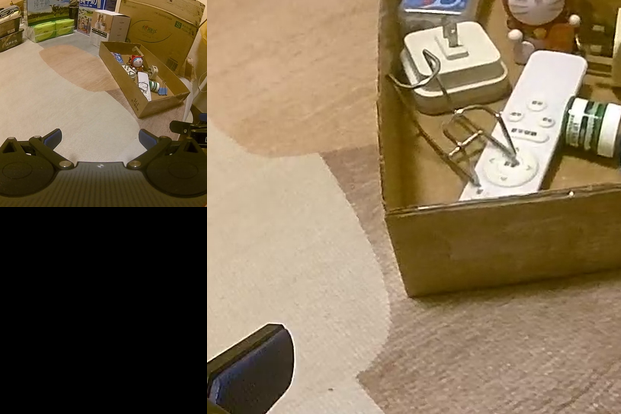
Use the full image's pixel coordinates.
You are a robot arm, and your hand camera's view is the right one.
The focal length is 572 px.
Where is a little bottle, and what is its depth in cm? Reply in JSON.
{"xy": [592, 128], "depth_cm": 31.7}
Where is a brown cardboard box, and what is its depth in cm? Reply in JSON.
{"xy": [596, 231], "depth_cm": 25.6}
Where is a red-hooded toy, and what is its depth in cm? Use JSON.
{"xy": [538, 2], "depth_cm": 36.2}
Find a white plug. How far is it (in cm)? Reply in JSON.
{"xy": [454, 67], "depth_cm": 35.3}
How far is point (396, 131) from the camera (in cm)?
32.0
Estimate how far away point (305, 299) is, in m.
0.280
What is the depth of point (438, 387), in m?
0.244
